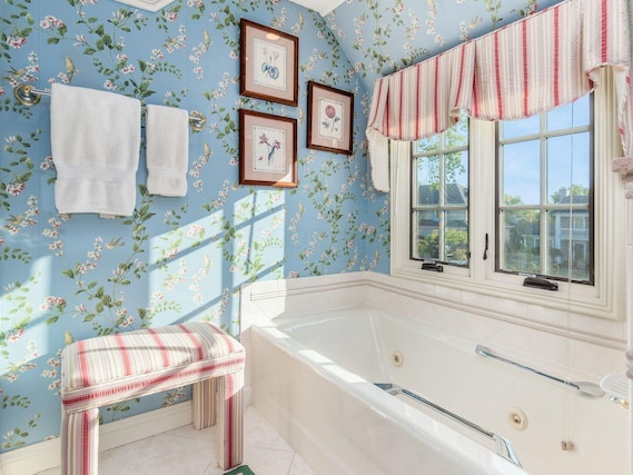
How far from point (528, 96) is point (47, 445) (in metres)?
2.57

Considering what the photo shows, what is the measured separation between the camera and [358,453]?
1383 millimetres

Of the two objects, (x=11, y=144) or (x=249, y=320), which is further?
(x=249, y=320)

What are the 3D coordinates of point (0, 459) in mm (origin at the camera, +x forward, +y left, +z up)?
(1526, 1279, -900)

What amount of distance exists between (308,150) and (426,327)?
1286 millimetres

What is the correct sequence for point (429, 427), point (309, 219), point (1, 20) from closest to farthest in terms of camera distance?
point (429, 427), point (1, 20), point (309, 219)

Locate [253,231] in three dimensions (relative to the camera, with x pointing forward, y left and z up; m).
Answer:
(2.15, 0.36, 0.03)

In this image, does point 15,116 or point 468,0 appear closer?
point 15,116

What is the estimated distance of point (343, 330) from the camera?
2.35 meters

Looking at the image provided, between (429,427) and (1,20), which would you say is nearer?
(429,427)

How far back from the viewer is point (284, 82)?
2.21 metres

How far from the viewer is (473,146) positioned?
2003 mm

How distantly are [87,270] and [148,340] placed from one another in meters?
0.45

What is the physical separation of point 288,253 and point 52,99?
1359 mm

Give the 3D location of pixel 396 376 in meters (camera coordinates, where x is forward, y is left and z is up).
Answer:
(2.24, -0.48, -0.83)

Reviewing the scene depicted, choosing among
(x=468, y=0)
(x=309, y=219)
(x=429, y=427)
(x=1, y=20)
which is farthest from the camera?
(x=309, y=219)

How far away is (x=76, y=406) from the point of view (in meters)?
1.27

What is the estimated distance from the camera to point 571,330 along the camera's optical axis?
1.61 metres

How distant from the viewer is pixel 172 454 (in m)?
1.72

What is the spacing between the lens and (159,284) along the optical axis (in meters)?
1.87

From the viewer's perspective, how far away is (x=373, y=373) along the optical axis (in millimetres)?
2322

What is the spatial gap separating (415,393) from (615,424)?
945 mm

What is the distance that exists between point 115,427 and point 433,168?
85.7 inches
